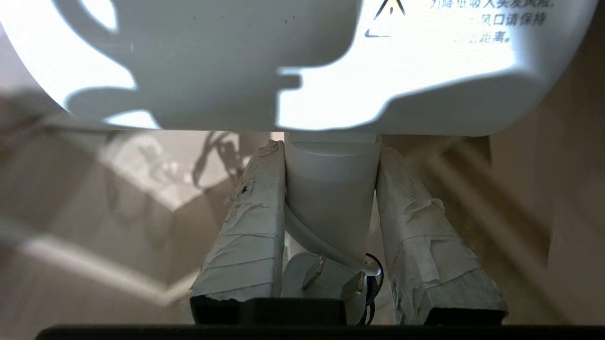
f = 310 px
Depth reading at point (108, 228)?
11.6 inches
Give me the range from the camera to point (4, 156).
9.6 inches
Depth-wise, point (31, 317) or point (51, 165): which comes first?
Point (31, 317)
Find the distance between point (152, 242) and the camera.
12.8 inches
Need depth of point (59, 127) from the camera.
10.6 inches
